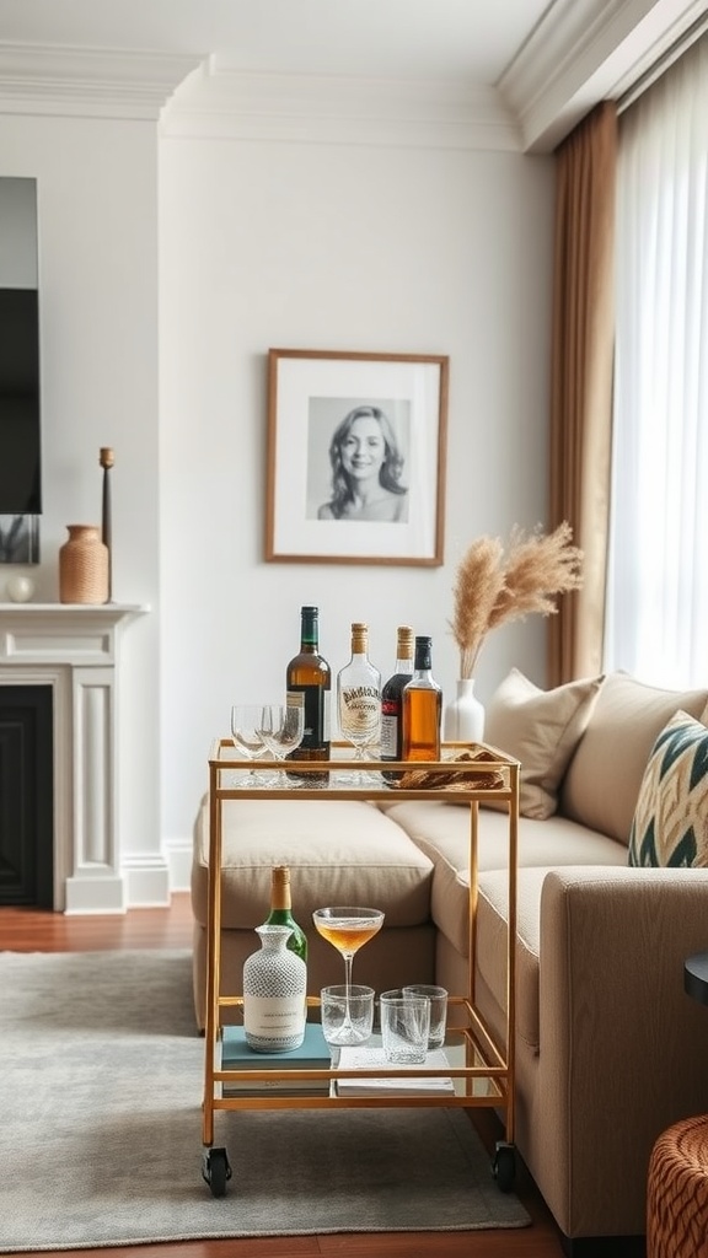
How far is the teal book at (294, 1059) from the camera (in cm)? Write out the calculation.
Edge pixels: (221, 1049), (329, 1047)
Real size ≈ 20.1 cm
Apparent size = √((329 - 221)² + (1049 - 1047)²) = 108 px
Focal length ≈ 1400 px
Distance = focal length × real size / apparent size = 1400 × 20.1 / 108 = 260.6 cm
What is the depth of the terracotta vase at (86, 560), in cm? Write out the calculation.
Edge pixels: (83, 524), (83, 605)
Real size ≈ 27.3 cm
Apparent size = 605 - 524 = 81 px
Distance = focal length × real size / apparent size = 1400 × 27.3 / 81 = 471.9 cm
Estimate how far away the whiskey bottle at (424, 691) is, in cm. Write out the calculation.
Edge pixels: (423, 635), (421, 762)
Real size ≈ 23.5 cm
Apparent size = √((423 - 421)² + (762 - 635)²) = 127 px
Distance = focal length × real size / apparent size = 1400 × 23.5 / 127 = 259.1 cm
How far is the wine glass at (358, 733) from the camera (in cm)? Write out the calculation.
Edge pixels: (359, 684), (359, 785)
Real size ≈ 19.2 cm
Apparent size = 785 - 684 = 101 px
Distance = focal length × real size / apparent size = 1400 × 19.2 / 101 = 266.1 cm
